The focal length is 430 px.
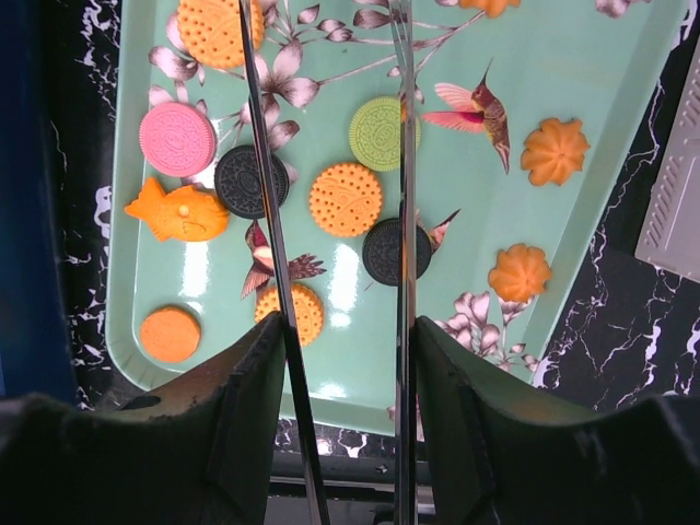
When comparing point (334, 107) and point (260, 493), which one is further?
point (334, 107)

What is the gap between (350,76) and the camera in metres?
0.26

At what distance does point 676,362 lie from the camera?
341mm

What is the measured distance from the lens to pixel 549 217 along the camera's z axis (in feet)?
0.95

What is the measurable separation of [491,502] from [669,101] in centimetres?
32.3

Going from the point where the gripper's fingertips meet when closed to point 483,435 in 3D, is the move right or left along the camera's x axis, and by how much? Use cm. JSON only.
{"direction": "right", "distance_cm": 2.3}

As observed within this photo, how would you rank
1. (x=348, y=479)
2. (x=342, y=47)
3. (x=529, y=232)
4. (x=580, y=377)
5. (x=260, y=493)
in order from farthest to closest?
(x=348, y=479)
(x=580, y=377)
(x=529, y=232)
(x=342, y=47)
(x=260, y=493)

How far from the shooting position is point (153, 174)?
0.897 ft

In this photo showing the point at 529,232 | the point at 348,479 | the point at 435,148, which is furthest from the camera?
the point at 348,479

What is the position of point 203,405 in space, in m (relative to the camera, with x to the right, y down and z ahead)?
(-0.025, 0.023, 0.071)

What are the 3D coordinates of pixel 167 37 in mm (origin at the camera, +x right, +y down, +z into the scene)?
(-110, -136, 251)

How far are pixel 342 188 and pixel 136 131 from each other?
0.13 meters

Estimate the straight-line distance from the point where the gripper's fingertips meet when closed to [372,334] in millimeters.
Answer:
171

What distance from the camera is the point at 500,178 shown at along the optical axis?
0.28m

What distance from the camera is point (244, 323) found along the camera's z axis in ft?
1.02

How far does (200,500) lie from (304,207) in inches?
9.07

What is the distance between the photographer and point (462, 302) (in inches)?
12.20

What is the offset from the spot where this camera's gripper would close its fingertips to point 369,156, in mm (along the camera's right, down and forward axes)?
(11, -88, 117)

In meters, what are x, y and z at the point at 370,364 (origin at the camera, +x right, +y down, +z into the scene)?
(0.012, 0.074, 0.325)

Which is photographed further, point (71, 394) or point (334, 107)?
point (71, 394)

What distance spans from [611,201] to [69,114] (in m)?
0.37

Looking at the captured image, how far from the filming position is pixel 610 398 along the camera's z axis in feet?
1.14

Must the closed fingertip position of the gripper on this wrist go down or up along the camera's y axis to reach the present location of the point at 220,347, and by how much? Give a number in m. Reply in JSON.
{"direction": "down", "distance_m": 0.040}

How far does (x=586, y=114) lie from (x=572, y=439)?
0.28 m

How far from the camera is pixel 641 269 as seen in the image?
317mm

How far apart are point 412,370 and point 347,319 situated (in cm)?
17.3
